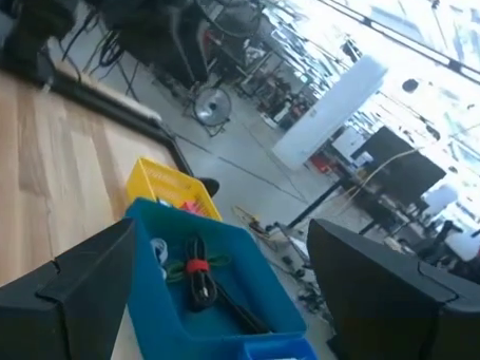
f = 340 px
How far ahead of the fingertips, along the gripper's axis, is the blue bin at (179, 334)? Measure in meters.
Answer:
It's 0.148m.
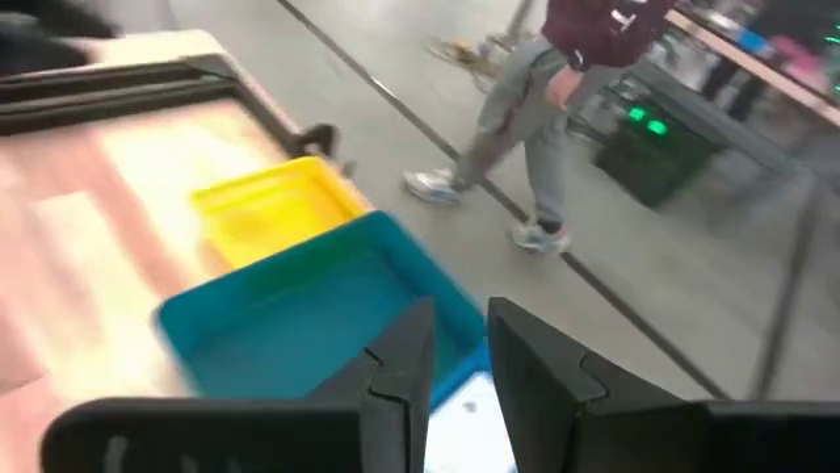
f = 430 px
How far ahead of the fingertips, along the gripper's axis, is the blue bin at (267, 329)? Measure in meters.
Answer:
It's 0.264m.
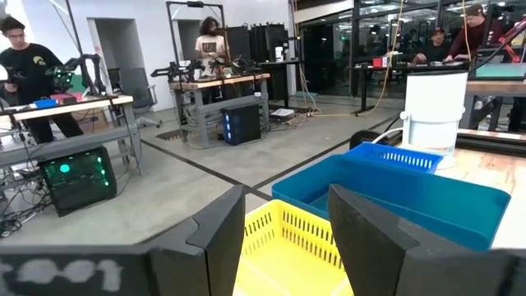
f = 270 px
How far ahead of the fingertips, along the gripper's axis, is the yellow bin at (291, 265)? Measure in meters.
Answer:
It's 0.154m.
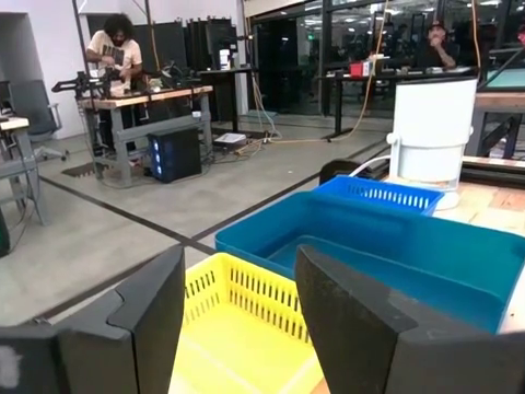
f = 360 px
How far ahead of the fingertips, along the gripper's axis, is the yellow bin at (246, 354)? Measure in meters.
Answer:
It's 0.140m.
